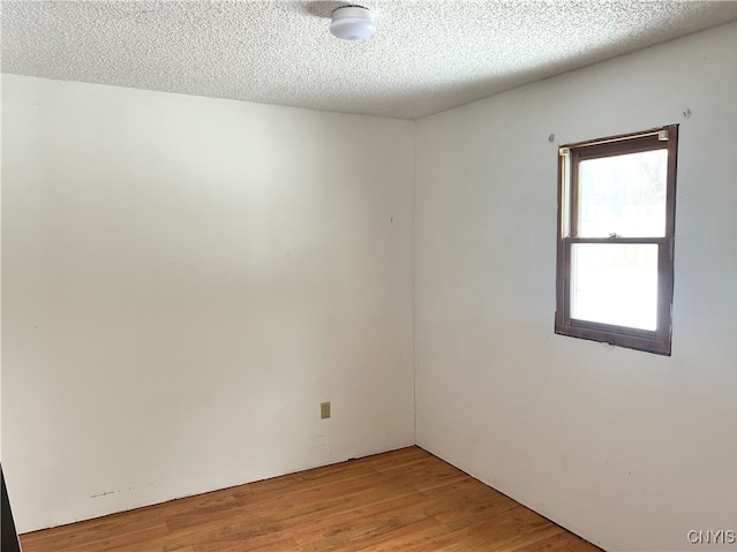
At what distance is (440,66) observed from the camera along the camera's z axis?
8.19 ft

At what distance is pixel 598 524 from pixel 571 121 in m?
1.97

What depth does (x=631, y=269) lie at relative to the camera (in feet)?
7.85

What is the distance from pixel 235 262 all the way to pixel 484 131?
1681 mm

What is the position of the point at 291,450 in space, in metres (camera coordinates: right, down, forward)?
(-0.50, 1.13, 3.38)

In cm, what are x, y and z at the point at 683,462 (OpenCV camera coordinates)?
(131, 78, 218)

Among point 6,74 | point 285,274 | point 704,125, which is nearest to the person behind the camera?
point 704,125

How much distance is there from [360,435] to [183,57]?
2.57m

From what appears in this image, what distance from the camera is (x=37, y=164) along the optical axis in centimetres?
265

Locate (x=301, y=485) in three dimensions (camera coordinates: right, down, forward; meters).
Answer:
(-0.41, 1.29, 3.21)

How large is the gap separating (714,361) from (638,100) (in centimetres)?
114

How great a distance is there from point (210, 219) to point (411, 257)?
1438 mm

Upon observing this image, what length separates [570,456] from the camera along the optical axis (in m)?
2.66

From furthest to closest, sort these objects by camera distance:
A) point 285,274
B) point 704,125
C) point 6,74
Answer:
point 285,274 > point 6,74 > point 704,125

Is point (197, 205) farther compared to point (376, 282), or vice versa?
point (376, 282)

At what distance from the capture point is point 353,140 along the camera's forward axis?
3.49 m

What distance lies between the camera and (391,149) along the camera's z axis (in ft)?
11.9

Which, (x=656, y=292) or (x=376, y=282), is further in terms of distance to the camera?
(x=376, y=282)

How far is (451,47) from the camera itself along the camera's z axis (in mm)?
2246

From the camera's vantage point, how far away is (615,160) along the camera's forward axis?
96.8 inches

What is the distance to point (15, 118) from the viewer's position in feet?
8.52

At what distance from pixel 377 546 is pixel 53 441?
1762 mm

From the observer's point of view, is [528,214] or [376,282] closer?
[528,214]
